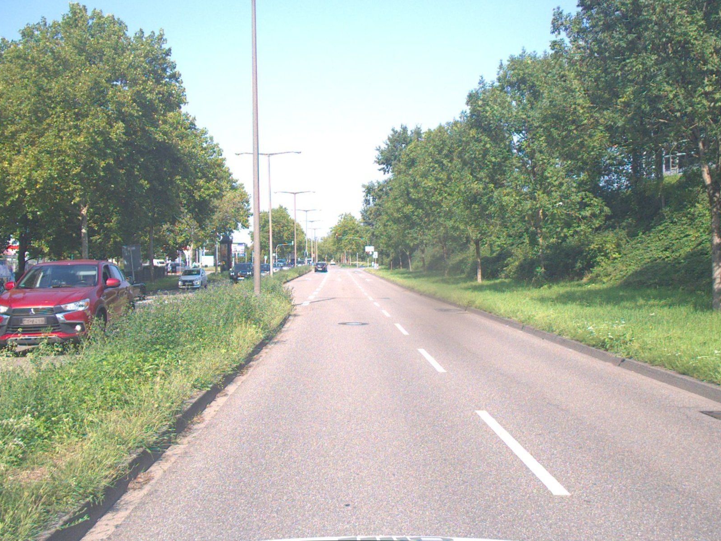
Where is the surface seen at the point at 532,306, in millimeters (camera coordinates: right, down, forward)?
(5057, 997, 21374)

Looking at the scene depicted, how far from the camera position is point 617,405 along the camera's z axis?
8315 mm

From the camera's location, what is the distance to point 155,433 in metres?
5.58

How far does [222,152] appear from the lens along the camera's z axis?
184 feet

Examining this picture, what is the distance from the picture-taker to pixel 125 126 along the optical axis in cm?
4006

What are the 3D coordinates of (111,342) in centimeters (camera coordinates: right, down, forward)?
(-329, 91, 963)

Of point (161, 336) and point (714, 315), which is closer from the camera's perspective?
point (161, 336)

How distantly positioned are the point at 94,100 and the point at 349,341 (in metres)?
27.6

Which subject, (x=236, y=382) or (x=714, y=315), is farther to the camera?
(x=714, y=315)

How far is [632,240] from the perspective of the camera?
35209mm

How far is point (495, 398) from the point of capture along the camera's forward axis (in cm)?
868

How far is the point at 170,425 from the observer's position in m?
6.31

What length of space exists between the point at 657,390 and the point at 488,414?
9.89ft

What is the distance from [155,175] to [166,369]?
3580 centimetres

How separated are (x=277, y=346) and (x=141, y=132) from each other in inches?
1160

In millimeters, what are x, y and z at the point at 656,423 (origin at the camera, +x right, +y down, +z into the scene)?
(2990, 1473, 7372)

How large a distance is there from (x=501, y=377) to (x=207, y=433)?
4.85m

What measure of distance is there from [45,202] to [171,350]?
32663mm

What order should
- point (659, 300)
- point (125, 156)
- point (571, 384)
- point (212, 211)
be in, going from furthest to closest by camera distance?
point (212, 211) > point (125, 156) > point (659, 300) > point (571, 384)

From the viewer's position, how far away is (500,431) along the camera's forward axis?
269 inches

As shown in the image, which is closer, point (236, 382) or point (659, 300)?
point (236, 382)

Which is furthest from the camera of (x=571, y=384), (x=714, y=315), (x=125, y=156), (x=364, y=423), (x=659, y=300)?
(x=125, y=156)

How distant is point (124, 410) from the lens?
6.37 metres
